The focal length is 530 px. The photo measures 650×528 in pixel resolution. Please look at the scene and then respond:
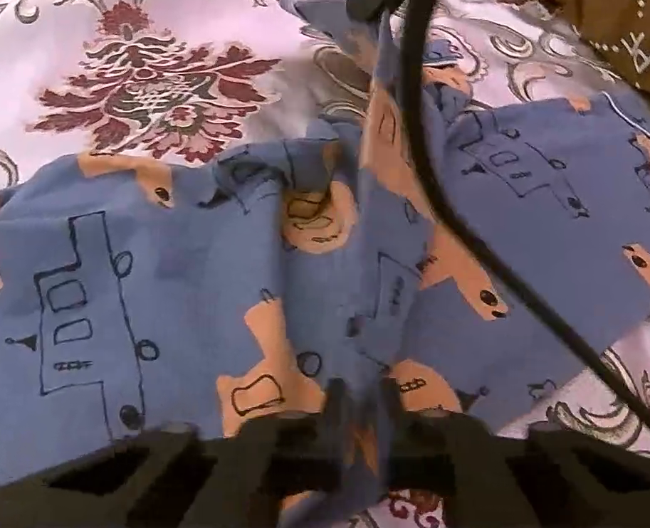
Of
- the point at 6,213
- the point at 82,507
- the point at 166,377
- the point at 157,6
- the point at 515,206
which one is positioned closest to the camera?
the point at 82,507

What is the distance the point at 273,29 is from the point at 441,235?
24.4cm

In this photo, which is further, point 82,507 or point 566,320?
point 566,320

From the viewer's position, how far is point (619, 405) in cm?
18.1

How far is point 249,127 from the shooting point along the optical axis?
297mm

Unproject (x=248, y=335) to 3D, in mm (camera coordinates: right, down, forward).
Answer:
(-28, 26, 189)

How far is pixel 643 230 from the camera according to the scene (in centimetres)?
24.7

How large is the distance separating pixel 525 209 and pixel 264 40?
23.8 cm

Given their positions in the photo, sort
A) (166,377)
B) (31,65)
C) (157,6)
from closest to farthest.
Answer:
(166,377), (31,65), (157,6)

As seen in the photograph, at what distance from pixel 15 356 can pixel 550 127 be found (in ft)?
1.011

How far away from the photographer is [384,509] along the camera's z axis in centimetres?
16.0

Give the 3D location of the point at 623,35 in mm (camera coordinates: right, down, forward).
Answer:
(228, -178, 334)

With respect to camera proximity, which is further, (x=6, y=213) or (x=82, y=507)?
(x=6, y=213)

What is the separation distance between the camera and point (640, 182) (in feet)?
0.891

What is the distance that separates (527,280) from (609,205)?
0.271ft

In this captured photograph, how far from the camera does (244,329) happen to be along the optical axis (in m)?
0.191

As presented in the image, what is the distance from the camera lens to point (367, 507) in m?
0.159

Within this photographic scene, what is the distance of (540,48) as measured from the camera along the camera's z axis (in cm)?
37.9

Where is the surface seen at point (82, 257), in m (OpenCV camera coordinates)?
(-0.099, -0.002, 0.199)

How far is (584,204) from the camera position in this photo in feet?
0.834

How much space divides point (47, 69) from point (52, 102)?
0.044 metres

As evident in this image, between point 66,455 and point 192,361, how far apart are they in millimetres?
57

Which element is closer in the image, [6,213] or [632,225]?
[6,213]
